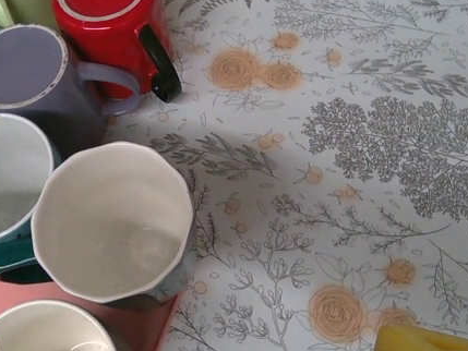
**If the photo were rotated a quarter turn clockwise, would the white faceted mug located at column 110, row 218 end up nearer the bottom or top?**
Top

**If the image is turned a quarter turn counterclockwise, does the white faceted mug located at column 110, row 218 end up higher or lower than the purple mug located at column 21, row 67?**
Higher

